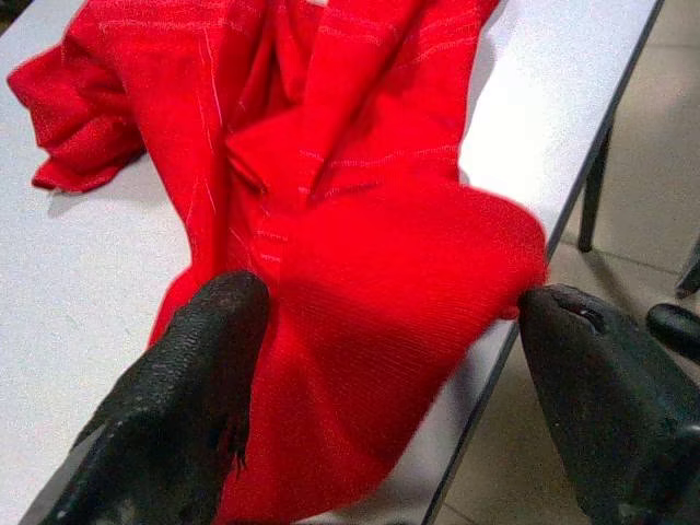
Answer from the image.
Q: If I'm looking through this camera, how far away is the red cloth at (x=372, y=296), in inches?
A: 3.6 inches.
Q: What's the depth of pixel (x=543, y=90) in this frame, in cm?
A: 21.4 centimetres.
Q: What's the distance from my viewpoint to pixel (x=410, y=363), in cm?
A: 8.8 centimetres.
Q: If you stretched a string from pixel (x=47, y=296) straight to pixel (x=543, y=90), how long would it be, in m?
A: 0.320 metres.
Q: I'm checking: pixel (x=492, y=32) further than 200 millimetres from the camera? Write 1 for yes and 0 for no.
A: 1
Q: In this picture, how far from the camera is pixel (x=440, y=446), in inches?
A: 6.4 inches.
